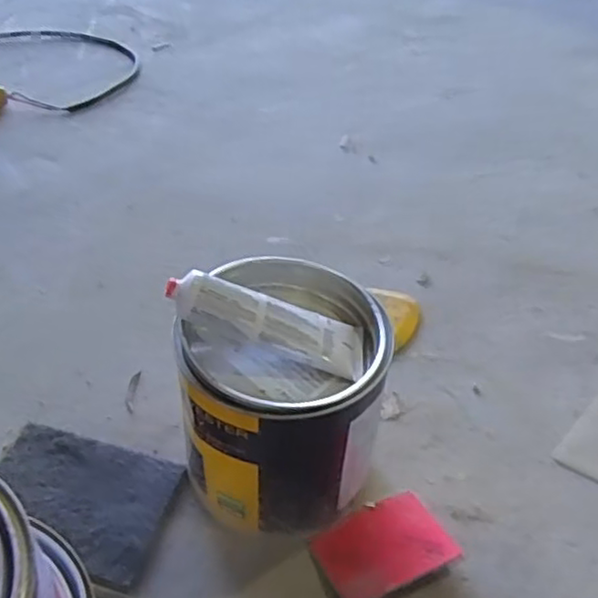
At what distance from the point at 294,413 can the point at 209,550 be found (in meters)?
0.16

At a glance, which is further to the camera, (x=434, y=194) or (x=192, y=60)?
(x=192, y=60)

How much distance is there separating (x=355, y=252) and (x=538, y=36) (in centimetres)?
73.4

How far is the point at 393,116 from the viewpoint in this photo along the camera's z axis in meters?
1.03

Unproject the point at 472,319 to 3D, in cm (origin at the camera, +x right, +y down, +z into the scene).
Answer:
(17.9, 2.2, 71.5)

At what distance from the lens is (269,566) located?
0.51 meters

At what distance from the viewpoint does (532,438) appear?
0.60 m

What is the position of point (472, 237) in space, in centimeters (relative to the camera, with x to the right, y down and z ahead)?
(20.5, -7.3, 81.9)

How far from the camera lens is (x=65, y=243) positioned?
0.78 meters

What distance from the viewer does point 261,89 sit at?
1.07 m

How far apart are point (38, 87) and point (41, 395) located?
0.62 m

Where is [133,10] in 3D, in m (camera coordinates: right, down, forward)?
(-0.319, -0.550, 1.291)

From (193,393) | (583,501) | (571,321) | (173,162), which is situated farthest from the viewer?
(173,162)

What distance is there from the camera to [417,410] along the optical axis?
2.016 feet

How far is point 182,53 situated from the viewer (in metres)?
1.17

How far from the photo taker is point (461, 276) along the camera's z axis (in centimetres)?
76.6

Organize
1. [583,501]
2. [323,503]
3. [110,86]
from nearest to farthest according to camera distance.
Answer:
1. [323,503]
2. [583,501]
3. [110,86]

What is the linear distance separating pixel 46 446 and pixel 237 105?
2.094 feet

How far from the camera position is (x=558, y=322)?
712 millimetres

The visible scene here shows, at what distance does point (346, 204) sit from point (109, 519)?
48.6 centimetres

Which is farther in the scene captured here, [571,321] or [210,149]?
[210,149]

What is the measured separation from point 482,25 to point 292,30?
0.36 meters

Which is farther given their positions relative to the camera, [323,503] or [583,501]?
[583,501]
